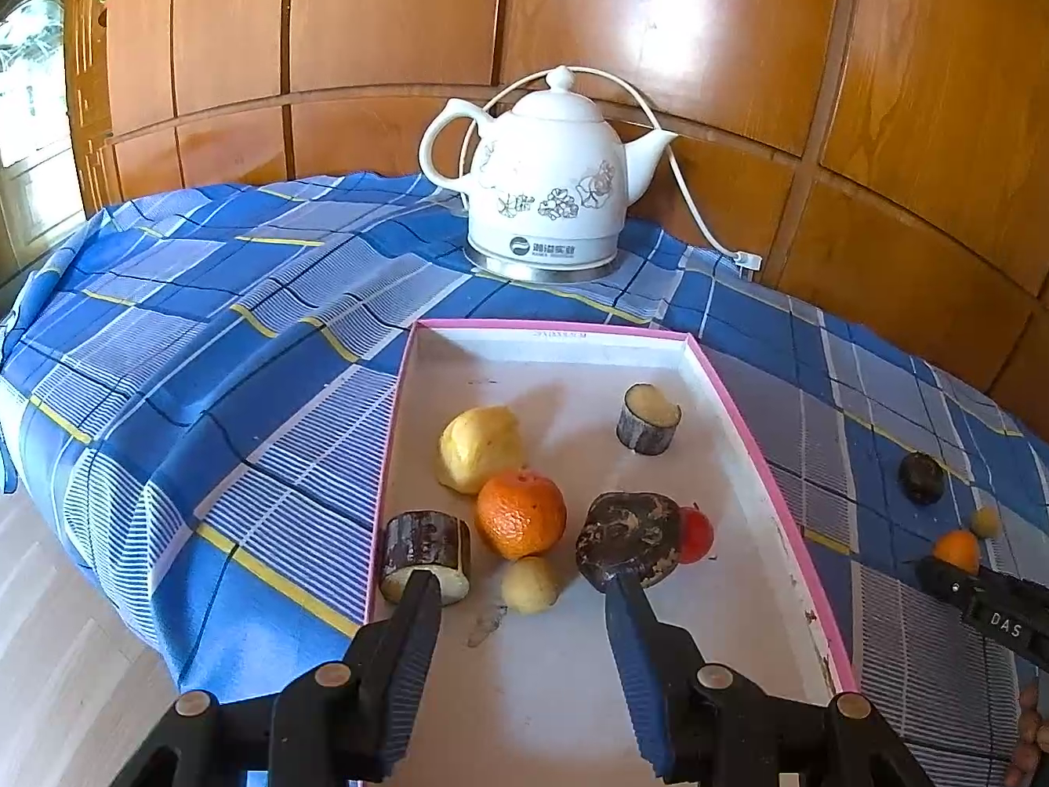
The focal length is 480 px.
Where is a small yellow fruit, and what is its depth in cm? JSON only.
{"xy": [478, 445], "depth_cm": 22.2}
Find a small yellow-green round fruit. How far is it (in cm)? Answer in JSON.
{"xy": [531, 587], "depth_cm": 18.1}
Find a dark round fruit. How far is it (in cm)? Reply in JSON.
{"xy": [923, 480], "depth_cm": 26.4}
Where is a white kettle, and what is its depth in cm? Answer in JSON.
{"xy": [553, 180], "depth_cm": 34.6}
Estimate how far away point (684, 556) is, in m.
0.202
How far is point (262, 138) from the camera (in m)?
0.614
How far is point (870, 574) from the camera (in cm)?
22.3
